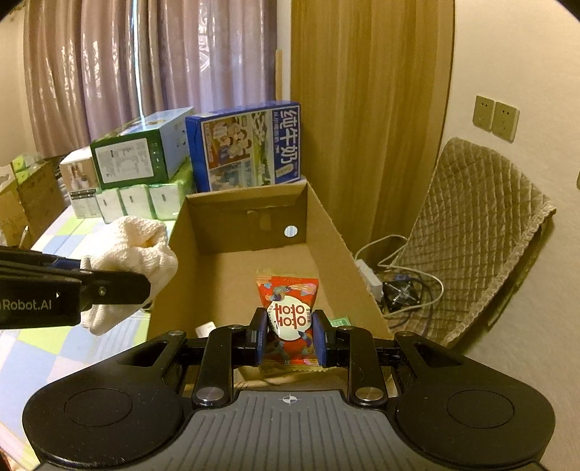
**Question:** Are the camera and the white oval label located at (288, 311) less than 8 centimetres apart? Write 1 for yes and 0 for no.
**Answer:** 0

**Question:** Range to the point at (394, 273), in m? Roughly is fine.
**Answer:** Estimated at 0.90 metres.

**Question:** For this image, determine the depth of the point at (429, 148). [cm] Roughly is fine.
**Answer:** Close to 77 centimetres.

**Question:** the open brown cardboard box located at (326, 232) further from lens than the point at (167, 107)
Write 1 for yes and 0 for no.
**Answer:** 0

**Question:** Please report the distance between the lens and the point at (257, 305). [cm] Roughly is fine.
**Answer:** Depth: 41 centimetres.

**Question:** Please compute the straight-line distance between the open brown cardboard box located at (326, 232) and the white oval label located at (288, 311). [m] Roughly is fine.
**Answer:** Somewhere around 0.25 metres.

